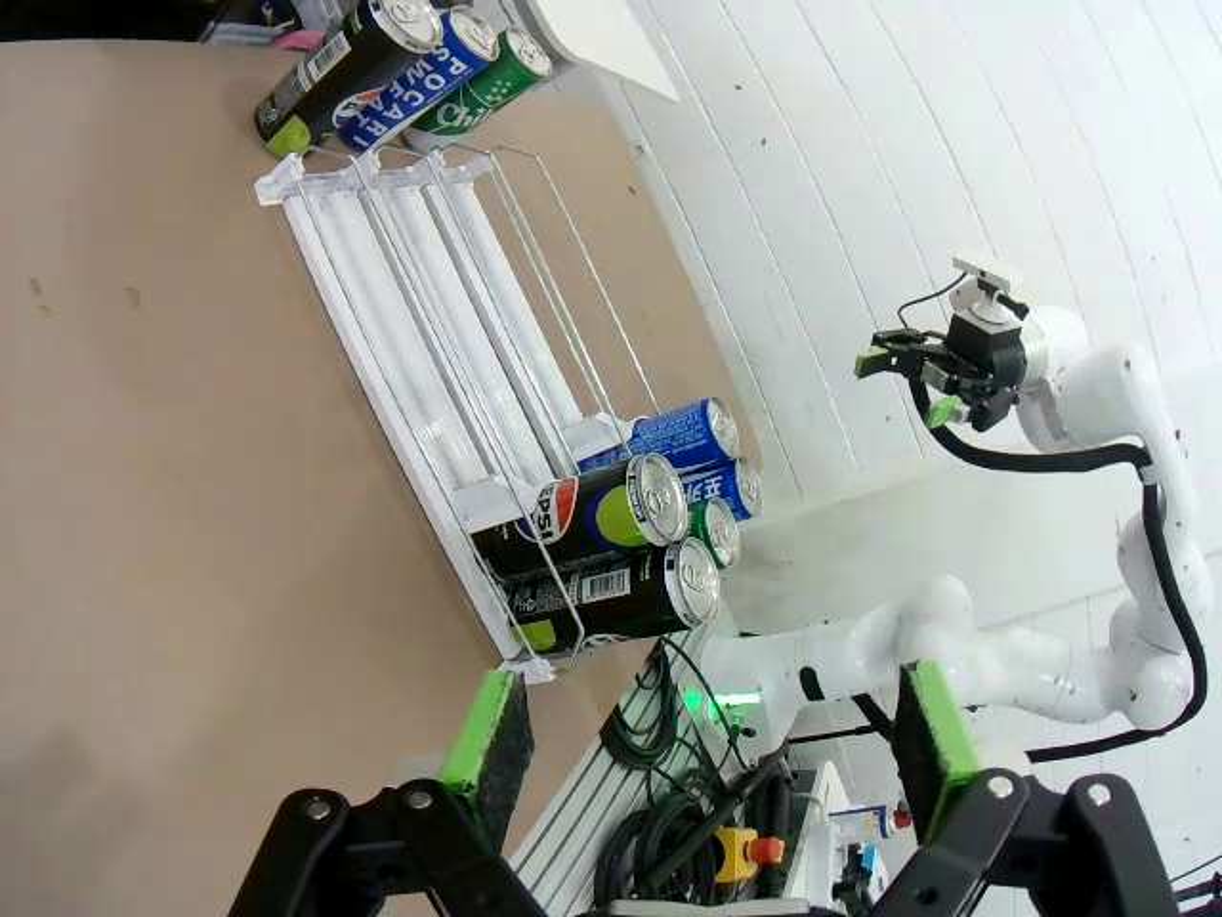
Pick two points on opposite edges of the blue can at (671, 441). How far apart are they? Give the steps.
Physical size ≈ 13.8 cm
Opposite edges: (578, 465), (735, 425)
Size in the image = √((735 − 578)² + (465 − 425)²) = 162 px
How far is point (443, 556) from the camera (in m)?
0.44
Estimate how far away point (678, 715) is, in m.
0.89
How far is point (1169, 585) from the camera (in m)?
0.56
